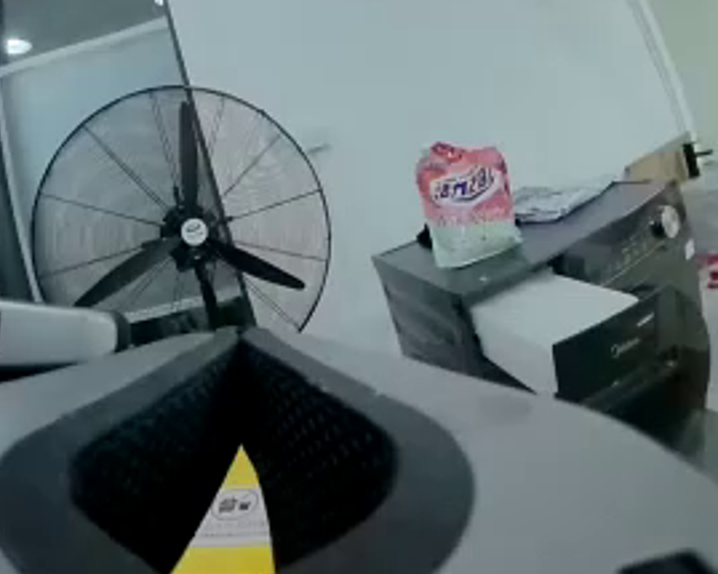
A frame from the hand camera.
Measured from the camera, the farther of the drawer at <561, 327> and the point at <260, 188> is the point at <260, 188>.
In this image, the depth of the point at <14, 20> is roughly 43.4 in.
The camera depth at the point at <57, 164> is 29.2 in.
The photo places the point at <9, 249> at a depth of 47.6 in.
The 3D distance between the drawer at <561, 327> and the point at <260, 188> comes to 31.0 in.
